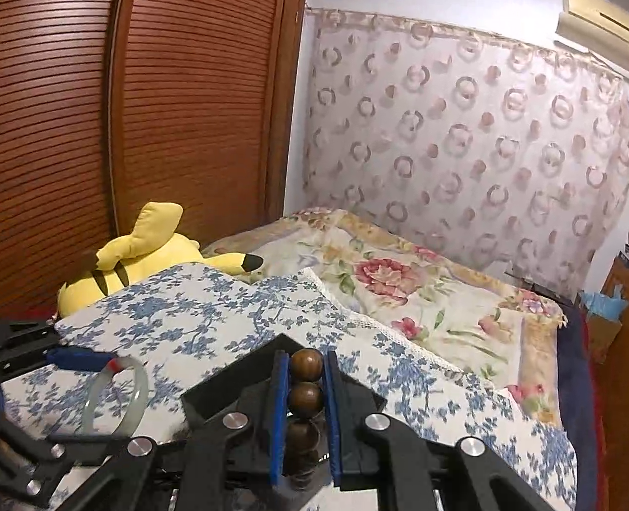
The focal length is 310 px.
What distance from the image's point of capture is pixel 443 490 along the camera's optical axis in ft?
0.188

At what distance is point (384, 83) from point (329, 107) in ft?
1.473

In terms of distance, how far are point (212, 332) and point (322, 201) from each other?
2.071 meters

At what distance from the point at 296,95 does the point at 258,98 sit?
3.436ft

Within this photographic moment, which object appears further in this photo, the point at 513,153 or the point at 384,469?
the point at 513,153

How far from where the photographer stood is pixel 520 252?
1.711 metres

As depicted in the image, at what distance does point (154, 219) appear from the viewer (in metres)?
0.642

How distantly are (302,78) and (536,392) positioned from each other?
2306 millimetres

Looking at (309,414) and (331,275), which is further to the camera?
(331,275)

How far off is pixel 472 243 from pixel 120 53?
6.875ft

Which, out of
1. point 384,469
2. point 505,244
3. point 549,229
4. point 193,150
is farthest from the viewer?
point 505,244

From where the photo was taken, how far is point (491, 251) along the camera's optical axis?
1.820 meters

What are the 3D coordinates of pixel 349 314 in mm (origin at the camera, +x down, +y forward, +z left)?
(165, 859, -98)

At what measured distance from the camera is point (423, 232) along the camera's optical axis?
2.044 m

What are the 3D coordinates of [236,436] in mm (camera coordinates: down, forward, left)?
(46, 67, 20)

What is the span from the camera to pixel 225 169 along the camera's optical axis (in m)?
1.160

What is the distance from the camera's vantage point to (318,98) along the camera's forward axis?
2.083 metres

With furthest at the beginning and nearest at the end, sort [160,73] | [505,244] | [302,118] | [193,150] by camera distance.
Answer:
[302,118]
[505,244]
[193,150]
[160,73]

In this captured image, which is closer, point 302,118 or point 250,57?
point 250,57

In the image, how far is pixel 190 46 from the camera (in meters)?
0.798

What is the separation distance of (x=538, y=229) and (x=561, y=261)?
271mm

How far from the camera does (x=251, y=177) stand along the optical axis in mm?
1313

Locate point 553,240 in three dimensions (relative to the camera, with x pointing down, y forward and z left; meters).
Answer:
(-0.138, 1.547, -1.524)
